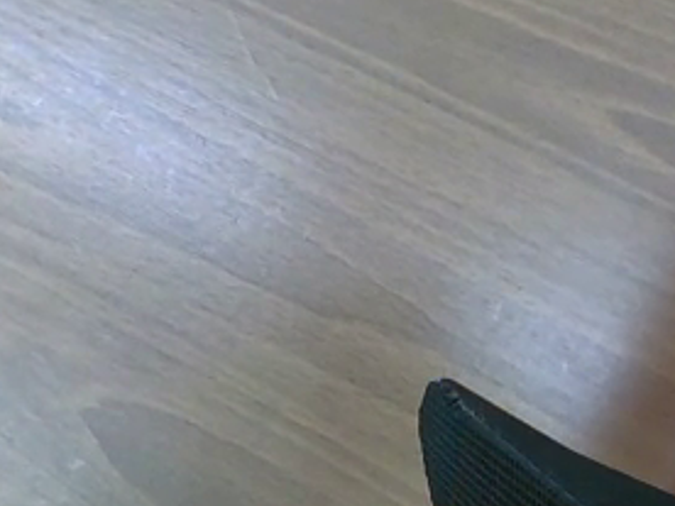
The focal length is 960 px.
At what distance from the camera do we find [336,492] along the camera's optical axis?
10.49 inches

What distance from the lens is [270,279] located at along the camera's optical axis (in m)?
0.27

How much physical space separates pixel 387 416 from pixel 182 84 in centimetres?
11.2

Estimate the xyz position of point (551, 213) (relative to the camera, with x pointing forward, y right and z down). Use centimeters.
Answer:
(26.9, 5.6, -1.0)

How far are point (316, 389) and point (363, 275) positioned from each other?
0.03 meters

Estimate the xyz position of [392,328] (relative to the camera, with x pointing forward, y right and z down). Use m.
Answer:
(0.269, 0.014, 0.021)

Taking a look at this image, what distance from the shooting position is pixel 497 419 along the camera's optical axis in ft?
0.42

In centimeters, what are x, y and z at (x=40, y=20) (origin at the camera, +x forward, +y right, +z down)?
(28.6, -9.1, -7.2)

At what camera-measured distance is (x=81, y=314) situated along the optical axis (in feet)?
0.91

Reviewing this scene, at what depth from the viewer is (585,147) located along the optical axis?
269 mm

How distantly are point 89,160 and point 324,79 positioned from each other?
0.07 metres

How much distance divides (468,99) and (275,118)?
5.3 centimetres

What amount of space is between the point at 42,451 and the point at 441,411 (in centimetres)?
16.9

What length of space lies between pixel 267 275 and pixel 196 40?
72mm

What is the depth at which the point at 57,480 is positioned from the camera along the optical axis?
0.27 m

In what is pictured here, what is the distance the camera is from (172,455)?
271 millimetres

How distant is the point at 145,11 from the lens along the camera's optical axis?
11.15 inches

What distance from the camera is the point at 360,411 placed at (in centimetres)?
26.8
